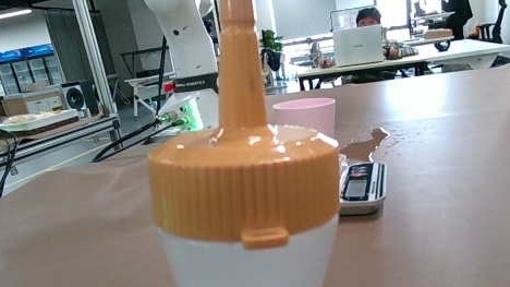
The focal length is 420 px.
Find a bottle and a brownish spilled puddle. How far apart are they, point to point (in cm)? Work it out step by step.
Bottle: at (246, 201), depth ≈ 9.7 cm
Brownish spilled puddle: at (360, 152), depth ≈ 72.7 cm
Gap across the image ≈ 13.7 cm
Depth gap = 72.7 - 9.7 = 63.0 cm
Total distance = √(gap across the image² + depth gap²) = √(13.7² + 63.0²) = 64.5 cm
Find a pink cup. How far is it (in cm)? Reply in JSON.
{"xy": [314, 114], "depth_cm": 48.4}
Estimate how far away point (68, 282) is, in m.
0.418
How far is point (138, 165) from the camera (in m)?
0.846
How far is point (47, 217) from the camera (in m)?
0.618
